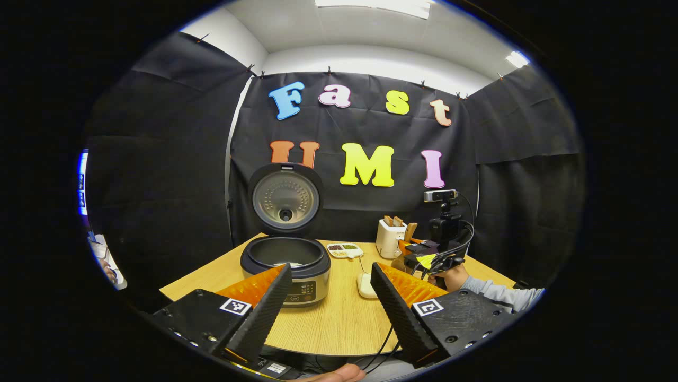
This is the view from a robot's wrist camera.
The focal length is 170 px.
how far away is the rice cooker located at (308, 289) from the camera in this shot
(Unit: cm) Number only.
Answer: 31.6
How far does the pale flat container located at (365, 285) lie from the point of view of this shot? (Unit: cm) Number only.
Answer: 44.1
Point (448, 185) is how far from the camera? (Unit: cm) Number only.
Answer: 106.5
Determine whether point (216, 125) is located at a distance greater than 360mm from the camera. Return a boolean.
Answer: true
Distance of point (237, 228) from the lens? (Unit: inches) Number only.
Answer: 39.8
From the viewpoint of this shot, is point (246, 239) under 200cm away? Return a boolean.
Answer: true
